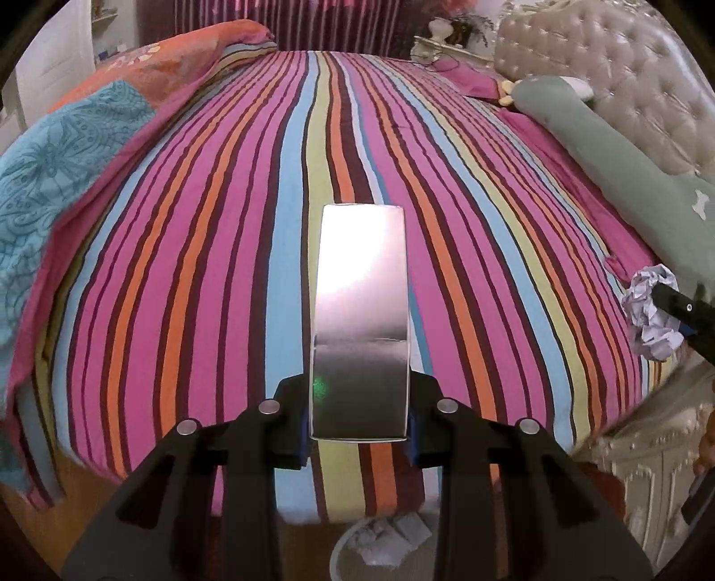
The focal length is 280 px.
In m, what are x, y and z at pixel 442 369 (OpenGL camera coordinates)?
(0.073, -0.068, -0.222)

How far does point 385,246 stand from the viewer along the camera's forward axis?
3.50 inches

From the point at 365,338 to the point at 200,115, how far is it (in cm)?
62.8

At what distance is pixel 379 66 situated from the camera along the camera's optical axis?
0.84 metres

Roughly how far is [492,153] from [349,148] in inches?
12.60

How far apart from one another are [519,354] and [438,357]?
9.4cm

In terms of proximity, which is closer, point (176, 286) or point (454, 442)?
point (454, 442)

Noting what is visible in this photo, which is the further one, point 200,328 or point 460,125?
point 460,125

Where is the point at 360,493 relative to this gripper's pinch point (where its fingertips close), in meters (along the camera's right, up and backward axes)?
(0.002, -0.121, -0.039)

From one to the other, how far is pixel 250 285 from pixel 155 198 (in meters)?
0.22

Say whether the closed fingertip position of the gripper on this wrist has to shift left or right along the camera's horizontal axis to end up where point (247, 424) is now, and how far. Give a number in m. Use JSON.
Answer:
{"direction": "left", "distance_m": 0.031}

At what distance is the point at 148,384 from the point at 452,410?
0.24 meters

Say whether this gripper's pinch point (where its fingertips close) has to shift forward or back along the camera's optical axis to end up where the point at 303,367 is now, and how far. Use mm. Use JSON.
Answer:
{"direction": "forward", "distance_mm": 78}

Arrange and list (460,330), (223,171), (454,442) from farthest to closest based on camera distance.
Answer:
(223,171)
(460,330)
(454,442)

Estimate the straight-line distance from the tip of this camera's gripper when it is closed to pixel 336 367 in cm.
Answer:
5.5

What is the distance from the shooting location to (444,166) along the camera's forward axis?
39.9 cm

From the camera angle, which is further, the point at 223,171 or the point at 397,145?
the point at 397,145

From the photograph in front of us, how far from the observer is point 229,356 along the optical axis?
0.20 meters

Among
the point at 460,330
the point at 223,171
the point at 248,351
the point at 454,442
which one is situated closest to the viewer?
the point at 454,442

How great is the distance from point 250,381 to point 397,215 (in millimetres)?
173

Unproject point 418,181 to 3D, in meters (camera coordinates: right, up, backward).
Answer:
(0.086, 0.154, -0.362)

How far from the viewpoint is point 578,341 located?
255 millimetres

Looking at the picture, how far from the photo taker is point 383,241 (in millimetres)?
89

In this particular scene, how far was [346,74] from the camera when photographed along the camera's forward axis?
68.3 centimetres

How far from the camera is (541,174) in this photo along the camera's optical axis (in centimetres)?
48.7

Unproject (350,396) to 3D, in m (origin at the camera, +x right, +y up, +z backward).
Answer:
(-0.002, -0.030, -0.075)

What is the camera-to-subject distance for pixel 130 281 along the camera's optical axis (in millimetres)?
221
